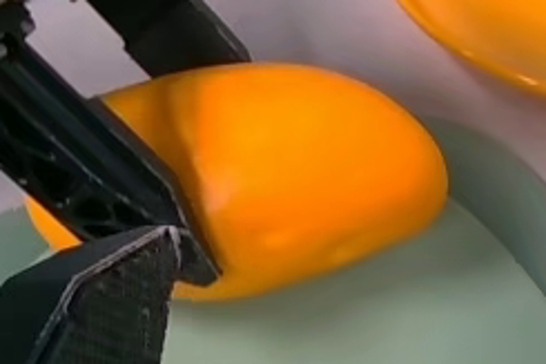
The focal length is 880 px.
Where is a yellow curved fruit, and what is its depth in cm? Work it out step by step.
Pixel: (308, 173)
Opposite edges: (251, 62), (321, 272)
Span in the image = sqrt((321 - 251)**2 + (272 - 62)**2) = 221 px
Physical span ~ 5.6 cm
Distance = focal length * physical span / span in the image = 880 * 5.6 / 221 = 22.3 cm
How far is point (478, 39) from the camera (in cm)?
31.2
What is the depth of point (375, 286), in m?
0.25
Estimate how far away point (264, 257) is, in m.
0.21
